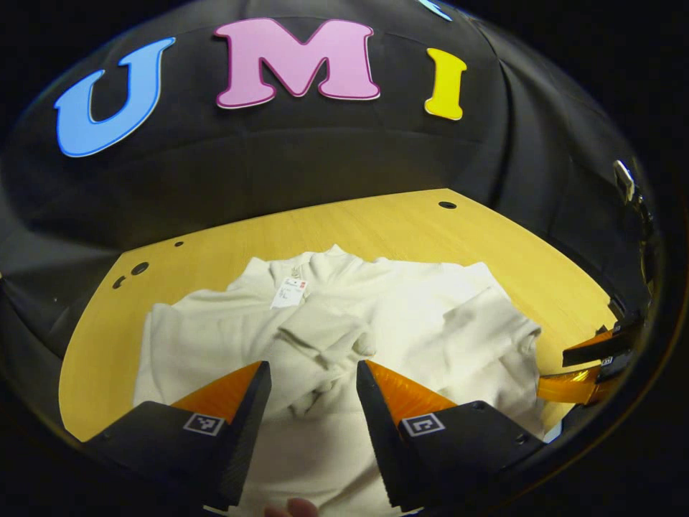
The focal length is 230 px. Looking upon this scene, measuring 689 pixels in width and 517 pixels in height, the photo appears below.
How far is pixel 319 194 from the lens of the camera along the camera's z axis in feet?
1.897

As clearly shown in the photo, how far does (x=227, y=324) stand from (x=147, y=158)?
44.2 cm

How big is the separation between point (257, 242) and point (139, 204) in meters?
0.344

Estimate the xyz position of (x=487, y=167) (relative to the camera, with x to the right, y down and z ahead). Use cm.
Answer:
(48.0, -33.4, 59.1)

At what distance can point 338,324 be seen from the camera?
216 millimetres

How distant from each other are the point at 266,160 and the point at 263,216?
0.183m

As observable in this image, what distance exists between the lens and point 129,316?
268mm

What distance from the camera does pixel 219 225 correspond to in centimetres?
54.7

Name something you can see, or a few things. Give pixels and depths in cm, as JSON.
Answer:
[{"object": "garment", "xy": [201, 345], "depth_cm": 22.7}]

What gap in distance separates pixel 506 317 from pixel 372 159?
49.6cm

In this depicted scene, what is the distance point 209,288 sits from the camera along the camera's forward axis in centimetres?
34.5

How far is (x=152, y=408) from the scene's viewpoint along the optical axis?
4.7cm

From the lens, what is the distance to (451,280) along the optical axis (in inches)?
12.34

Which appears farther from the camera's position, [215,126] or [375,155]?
[375,155]

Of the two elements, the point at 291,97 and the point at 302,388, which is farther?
the point at 291,97

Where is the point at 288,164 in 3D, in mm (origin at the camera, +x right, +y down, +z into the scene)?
(-124, -248, 481)

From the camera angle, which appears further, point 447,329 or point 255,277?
point 255,277

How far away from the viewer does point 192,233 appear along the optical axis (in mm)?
525
